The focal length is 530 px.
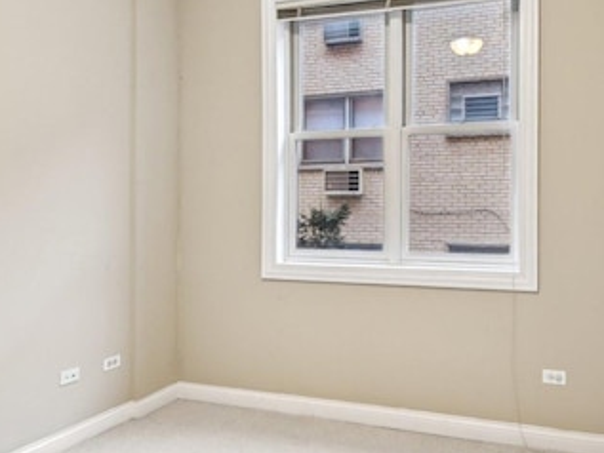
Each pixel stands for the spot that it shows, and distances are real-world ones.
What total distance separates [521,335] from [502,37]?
5.69ft

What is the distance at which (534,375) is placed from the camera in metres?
2.76

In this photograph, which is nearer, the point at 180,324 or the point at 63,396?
the point at 63,396

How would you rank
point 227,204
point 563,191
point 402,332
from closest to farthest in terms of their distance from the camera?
point 563,191, point 402,332, point 227,204

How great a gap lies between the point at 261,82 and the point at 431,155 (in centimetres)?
122

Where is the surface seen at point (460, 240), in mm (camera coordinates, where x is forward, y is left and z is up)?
(3114, -971, -85)

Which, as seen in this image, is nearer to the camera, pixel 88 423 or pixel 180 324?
pixel 88 423

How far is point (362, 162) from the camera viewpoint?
3.41 m

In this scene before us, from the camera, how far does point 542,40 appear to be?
269 cm

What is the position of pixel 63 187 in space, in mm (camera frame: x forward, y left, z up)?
(3171, 1264, 218)

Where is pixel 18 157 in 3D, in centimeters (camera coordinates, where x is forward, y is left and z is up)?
(294, 138, 35)

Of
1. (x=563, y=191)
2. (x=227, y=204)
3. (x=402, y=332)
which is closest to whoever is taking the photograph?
(x=563, y=191)

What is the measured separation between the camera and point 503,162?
2.96 meters

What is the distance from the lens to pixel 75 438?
3.22 meters

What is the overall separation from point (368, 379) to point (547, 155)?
1.70 metres

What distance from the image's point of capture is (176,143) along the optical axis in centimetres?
386

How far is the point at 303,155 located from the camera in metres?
3.63

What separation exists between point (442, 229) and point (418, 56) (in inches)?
42.8

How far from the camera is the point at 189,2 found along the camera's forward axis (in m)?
3.82

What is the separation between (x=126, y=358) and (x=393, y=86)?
7.83 ft

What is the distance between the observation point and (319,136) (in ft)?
11.6

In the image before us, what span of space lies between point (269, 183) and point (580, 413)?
2.30 metres

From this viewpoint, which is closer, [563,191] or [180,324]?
[563,191]
